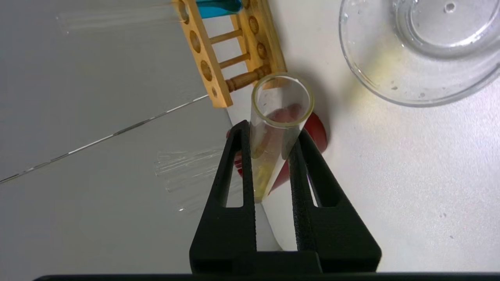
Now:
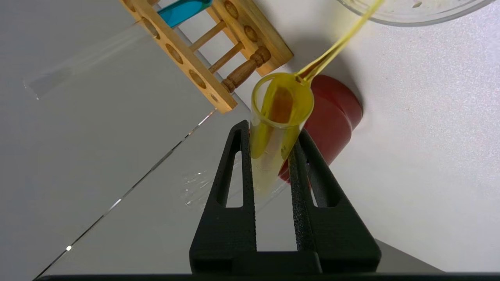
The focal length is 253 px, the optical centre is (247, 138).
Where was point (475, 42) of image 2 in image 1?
[418, 125]
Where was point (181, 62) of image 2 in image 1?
[198, 51]
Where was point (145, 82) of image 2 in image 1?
[141, 50]
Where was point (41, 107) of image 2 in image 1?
[24, 31]
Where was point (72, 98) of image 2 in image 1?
[62, 36]
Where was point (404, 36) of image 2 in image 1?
[376, 102]
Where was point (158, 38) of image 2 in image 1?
[186, 23]
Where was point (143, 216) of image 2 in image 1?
[91, 175]
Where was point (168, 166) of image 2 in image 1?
[134, 136]
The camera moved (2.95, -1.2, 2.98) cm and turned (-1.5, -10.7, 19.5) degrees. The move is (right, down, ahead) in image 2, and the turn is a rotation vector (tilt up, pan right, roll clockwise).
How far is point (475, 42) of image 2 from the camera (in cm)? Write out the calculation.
Match in image 1: (418, 125)
Lens distortion: small
Without the rotation = (418, 125) rotated by (1.5, 10.7, -19.5) degrees = (479, 41)
Shift in x = 479 - 475 = 4 px, too small to triangulate
Depth by eye ≈ 13.2 cm
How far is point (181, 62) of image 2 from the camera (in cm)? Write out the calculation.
Match in image 1: (198, 51)
Lens distortion: small
Without the rotation = (198, 51) rotated by (1.5, 10.7, -19.5) degrees = (218, 59)
Shift in x = 218 - 181 = 37 px
Pixels from centre = 218 - 247 = -29 px
Depth = (focal length × move right - pixels from centre × move ahead) / shift = (253 × 2.95 - (-29) × 2.98) / 37 = (746.35 - (-86.42)) / 37 = 832.77 / 37 = 22.5 cm
